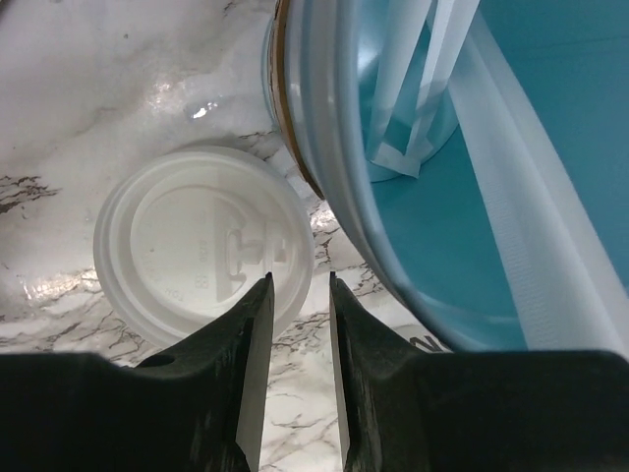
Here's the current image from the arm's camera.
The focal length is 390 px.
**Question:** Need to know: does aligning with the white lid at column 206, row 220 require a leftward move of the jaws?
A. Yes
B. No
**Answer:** A

